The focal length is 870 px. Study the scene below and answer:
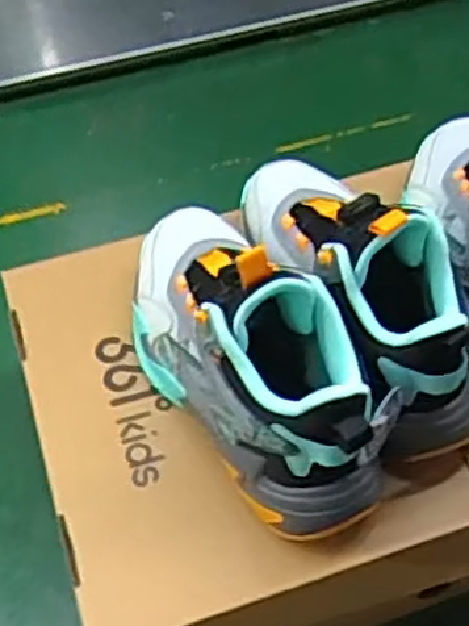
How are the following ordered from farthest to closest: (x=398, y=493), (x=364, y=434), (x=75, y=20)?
(x=75, y=20) > (x=398, y=493) > (x=364, y=434)

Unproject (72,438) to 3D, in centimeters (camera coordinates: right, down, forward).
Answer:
(-10.5, 8.2, 56.9)

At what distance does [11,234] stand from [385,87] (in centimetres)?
52.9

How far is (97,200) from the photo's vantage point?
92.9cm

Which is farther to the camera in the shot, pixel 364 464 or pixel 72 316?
pixel 72 316

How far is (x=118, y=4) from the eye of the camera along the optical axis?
4.077 ft

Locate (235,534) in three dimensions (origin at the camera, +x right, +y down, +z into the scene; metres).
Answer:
(0.001, 0.136, 0.525)

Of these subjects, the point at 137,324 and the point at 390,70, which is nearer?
the point at 137,324

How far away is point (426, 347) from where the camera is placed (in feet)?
1.546

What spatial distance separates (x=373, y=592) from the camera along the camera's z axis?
0.520 metres

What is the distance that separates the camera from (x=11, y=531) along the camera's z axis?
26.10 inches

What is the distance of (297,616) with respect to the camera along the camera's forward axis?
514mm

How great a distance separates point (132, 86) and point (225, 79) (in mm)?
114

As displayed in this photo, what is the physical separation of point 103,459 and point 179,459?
49mm

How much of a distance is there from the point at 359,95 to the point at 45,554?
0.738m

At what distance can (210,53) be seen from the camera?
106.1 centimetres

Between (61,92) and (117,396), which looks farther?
(61,92)

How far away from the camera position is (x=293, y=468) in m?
0.468

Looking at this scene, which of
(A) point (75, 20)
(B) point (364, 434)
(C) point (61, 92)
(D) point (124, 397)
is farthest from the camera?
(A) point (75, 20)

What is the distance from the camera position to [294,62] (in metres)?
1.090

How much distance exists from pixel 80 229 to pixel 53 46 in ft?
1.621

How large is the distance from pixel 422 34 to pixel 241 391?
0.777 meters

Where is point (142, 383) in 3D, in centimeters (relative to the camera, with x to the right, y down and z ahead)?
(-6.3, 4.9, 59.8)
